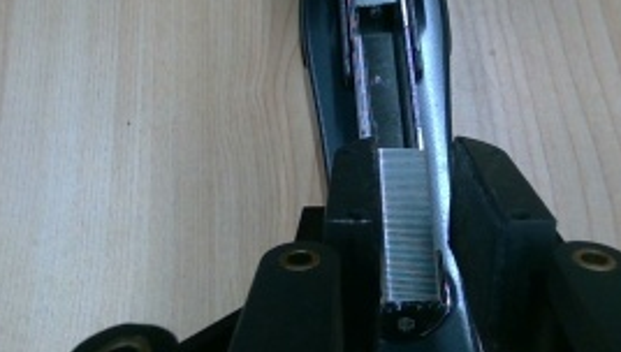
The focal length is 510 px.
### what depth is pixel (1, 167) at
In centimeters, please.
I'd say 19.4 cm.

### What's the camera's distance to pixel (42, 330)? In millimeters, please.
The camera is 177 mm from pixel (42, 330).

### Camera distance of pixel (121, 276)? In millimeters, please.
Around 178 mm.

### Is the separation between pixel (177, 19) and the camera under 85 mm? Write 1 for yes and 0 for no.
0

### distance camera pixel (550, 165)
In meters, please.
Pixel (550, 165) sits about 0.165 m away.

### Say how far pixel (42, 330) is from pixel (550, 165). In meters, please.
Looks like 0.177 m.

